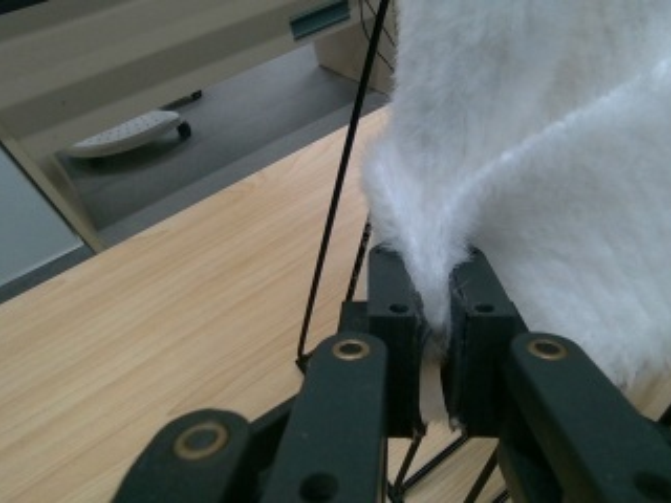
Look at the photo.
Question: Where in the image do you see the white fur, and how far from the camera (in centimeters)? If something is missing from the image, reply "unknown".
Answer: (600,179), 10 cm

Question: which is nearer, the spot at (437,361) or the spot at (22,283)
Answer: spot at (437,361)

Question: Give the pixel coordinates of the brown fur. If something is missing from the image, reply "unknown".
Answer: unknown

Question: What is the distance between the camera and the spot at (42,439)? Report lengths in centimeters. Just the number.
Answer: 27

